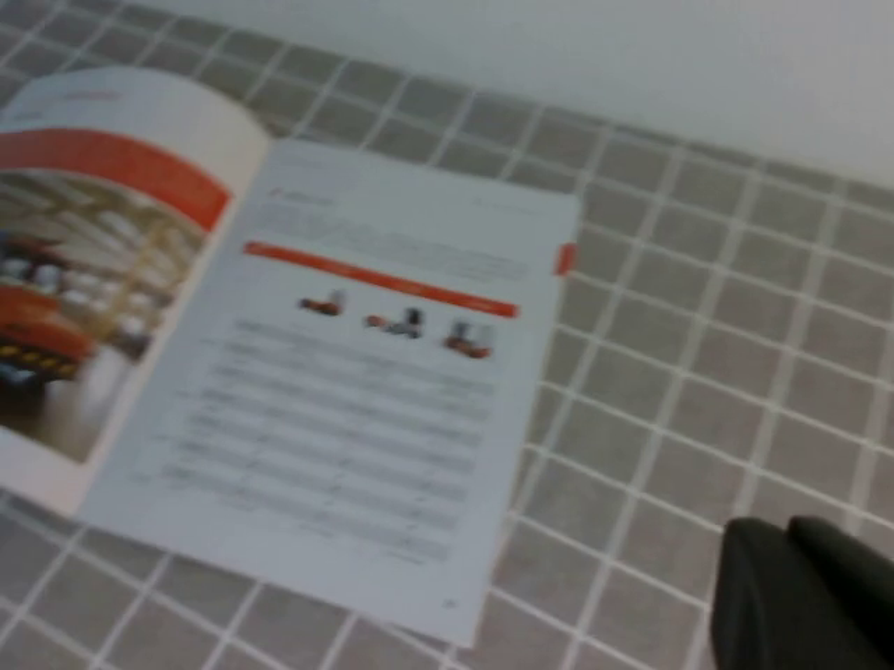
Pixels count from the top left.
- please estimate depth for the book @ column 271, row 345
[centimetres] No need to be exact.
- 49 cm.
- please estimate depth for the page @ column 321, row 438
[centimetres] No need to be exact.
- 45 cm.
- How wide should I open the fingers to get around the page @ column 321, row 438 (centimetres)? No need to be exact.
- 21 cm.
